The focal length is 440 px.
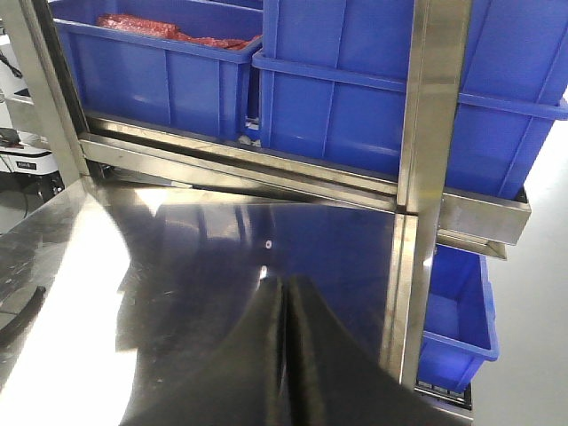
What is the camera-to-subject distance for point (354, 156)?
0.753 m

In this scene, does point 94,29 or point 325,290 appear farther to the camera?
point 94,29

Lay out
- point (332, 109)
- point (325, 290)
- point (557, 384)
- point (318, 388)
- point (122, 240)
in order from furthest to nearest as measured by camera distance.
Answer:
point (557, 384), point (332, 109), point (122, 240), point (325, 290), point (318, 388)

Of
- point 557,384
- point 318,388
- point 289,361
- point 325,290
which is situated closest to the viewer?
point 318,388

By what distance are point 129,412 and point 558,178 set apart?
2470mm

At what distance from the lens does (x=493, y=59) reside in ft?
2.008

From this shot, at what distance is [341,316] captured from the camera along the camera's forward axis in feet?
1.645

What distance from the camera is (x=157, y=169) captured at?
78.5 cm

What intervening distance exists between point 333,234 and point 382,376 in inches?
22.28

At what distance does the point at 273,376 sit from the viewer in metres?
0.072

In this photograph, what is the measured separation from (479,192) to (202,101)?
49.4cm

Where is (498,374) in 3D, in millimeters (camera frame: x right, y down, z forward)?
(655, 533, 1352)

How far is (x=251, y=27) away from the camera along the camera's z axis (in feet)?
3.270

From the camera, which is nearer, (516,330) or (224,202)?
(224,202)

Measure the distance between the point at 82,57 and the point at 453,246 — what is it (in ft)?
2.424

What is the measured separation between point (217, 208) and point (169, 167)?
0.439 ft

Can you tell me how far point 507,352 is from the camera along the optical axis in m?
1.412

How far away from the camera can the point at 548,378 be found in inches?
52.22

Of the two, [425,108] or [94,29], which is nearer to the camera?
[425,108]

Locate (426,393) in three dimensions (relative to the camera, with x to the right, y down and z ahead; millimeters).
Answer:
(337, 458, 1044)

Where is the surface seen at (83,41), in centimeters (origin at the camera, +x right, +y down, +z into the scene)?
(-35.4, -28.2, 78.6)

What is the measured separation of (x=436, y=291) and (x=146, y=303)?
39.87 inches

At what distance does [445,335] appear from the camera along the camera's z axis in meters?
1.193
